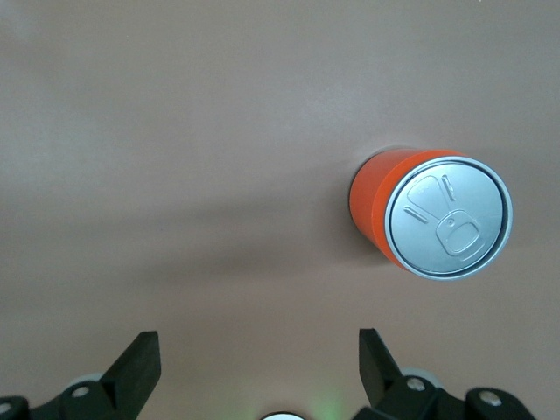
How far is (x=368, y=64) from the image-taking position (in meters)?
0.59

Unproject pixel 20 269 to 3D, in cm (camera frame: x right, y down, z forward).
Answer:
(-52.7, 11.8, 67.5)

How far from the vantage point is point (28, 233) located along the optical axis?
65.9 cm

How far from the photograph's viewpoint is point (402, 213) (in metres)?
0.43

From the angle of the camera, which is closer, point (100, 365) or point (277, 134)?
point (277, 134)

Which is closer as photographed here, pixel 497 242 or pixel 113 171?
pixel 497 242

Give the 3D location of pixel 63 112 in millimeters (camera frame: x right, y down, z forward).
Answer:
(-400, -181, 613)

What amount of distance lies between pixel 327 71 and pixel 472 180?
309 mm

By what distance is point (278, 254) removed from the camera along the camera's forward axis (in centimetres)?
65.8

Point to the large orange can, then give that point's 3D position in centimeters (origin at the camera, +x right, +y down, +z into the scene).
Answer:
(430,224), at (19.2, 1.7, 43.6)

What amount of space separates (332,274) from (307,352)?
0.18m

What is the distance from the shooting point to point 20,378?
72.6 cm

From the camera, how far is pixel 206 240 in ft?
2.15

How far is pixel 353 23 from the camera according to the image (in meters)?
0.57

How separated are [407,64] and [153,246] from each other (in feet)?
1.89

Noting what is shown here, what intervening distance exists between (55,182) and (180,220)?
0.814 ft

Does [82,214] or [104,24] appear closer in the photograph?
[104,24]

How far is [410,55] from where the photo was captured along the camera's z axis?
0.58 m
